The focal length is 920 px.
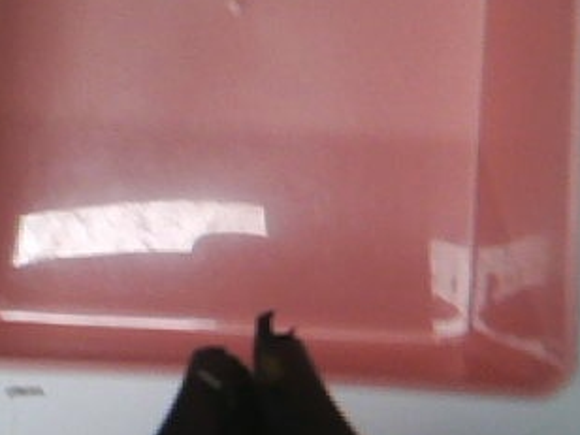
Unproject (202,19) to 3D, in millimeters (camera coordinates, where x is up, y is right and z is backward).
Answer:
(88, -39, -405)

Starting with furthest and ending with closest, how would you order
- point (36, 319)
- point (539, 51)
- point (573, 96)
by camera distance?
point (36, 319), point (539, 51), point (573, 96)

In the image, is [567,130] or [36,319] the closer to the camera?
[567,130]

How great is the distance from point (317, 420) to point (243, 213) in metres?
0.307

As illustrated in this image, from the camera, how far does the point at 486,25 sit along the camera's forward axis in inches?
16.23

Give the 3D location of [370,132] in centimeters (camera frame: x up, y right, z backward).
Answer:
(3.7, 3.5, -40.6)

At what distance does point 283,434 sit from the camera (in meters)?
0.092

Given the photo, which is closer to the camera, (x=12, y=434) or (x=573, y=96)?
(x=573, y=96)

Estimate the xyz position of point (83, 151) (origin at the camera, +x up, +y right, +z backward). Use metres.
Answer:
(0.029, -0.089, -0.397)

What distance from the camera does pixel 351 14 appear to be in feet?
1.344

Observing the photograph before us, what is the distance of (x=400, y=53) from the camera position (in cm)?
41.0

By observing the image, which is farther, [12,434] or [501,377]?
[12,434]

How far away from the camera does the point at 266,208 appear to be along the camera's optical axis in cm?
40.0

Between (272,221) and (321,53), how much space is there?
7.7 cm

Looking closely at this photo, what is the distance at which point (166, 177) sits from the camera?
15.67 inches

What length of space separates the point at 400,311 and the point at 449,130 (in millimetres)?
81

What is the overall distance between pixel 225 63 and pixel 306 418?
1.062 ft

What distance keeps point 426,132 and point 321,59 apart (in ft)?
0.184

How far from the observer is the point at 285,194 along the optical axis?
15.79 inches

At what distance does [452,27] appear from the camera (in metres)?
0.412

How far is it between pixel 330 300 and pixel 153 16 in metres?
0.147

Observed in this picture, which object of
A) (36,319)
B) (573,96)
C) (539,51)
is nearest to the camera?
(573,96)

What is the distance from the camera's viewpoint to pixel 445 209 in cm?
40.6
